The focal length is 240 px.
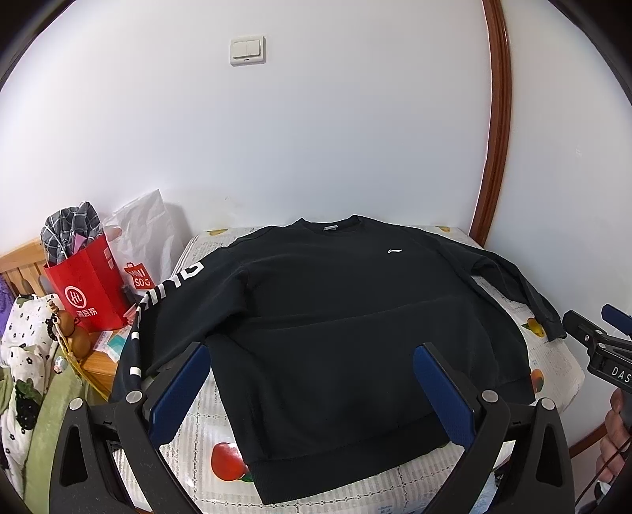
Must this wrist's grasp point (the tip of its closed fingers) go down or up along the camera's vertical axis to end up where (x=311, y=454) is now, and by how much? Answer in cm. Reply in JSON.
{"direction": "down", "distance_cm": 16.3}

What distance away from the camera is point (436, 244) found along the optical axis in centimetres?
54.8

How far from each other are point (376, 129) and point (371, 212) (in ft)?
0.774

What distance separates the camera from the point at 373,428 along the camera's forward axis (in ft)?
0.777

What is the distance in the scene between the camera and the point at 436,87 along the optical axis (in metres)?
0.415

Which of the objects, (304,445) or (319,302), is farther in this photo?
(319,302)

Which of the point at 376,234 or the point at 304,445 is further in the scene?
the point at 376,234

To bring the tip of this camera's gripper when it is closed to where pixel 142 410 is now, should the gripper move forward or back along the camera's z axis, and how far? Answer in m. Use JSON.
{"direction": "back", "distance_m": 0.073}

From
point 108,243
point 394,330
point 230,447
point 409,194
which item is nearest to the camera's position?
point 230,447

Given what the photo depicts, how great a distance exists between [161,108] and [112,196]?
12.04 inches

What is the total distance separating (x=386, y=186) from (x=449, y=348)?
1.488 feet

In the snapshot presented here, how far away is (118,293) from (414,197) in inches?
34.09

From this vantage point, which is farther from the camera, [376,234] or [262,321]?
[376,234]

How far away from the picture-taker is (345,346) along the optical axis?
34.0 centimetres

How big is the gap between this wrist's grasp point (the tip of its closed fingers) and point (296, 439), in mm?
183

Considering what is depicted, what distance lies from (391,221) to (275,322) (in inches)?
18.34

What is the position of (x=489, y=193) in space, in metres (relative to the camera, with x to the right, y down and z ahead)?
(0.539, -0.240, 0.562)

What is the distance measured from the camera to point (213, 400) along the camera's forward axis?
0.275 m

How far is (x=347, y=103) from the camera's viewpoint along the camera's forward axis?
483mm

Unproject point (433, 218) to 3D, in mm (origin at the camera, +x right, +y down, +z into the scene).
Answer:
(369, -164, 657)

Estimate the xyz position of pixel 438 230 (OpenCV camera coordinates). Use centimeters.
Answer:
(37.8, -12.7, 64.6)

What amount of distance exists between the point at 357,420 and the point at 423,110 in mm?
660

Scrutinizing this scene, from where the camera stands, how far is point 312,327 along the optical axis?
0.371 metres

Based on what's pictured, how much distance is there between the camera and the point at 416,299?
0.419m

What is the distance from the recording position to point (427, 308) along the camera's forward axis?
38.6cm

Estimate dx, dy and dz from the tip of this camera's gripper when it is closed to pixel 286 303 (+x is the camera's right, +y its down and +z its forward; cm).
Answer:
(-4.2, 1.8, 28.3)

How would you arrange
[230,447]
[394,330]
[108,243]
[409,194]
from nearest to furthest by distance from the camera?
[230,447] → [394,330] → [108,243] → [409,194]
